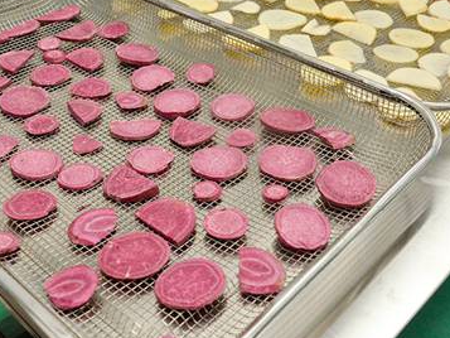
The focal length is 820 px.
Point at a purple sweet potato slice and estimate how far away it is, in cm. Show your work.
Pixel: (190, 284)
Edges: (155, 293), (226, 276)
Size in the image = √((226 − 155)² + (293 − 276)²) = 73 px
Real size ≈ 5.0 cm
Depth = focal length × real size / size in the image = 820 × 5.0 / 73 = 56.2 cm
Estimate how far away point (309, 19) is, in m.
0.939
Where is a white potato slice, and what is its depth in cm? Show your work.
Pixel: (414, 78)
Edges: (386, 76), (440, 83)
Size in the image = √((440 − 386)² + (83 − 76)²) = 54 px
Real size ≈ 5.4 cm
Depth = focal length × real size / size in the image = 820 × 5.4 / 54 = 82.0 cm
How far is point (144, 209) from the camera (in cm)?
63.0
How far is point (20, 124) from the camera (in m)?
0.726
